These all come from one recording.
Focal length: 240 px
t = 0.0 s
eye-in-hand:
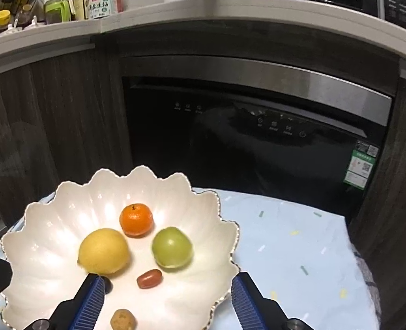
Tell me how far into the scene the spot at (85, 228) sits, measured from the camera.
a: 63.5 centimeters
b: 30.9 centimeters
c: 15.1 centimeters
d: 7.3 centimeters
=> b
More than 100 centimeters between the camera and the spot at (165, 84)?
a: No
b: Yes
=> a
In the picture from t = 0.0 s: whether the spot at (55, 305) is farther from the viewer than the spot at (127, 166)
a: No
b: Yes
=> a
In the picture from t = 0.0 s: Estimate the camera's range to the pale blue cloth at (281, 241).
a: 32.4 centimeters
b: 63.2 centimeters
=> a
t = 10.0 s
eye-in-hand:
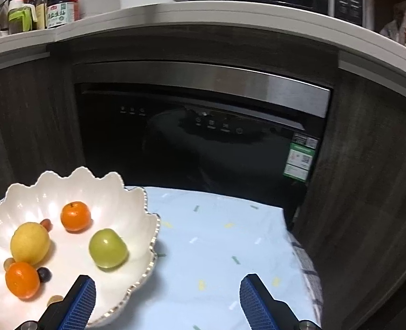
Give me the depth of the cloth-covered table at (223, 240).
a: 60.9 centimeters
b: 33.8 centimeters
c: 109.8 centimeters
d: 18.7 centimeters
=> b
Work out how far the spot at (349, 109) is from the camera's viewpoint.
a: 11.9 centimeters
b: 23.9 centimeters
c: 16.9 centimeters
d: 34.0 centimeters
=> d
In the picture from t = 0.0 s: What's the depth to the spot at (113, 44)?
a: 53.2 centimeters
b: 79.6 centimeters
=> a
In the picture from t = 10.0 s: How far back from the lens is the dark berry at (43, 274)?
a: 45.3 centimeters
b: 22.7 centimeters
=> b
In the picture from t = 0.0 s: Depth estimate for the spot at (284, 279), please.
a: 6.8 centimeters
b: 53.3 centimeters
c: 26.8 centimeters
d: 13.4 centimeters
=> c
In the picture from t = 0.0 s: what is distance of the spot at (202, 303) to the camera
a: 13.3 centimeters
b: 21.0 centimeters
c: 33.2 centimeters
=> b
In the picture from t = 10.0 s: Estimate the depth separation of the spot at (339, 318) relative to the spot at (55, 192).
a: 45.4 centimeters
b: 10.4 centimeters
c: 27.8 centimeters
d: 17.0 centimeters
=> d
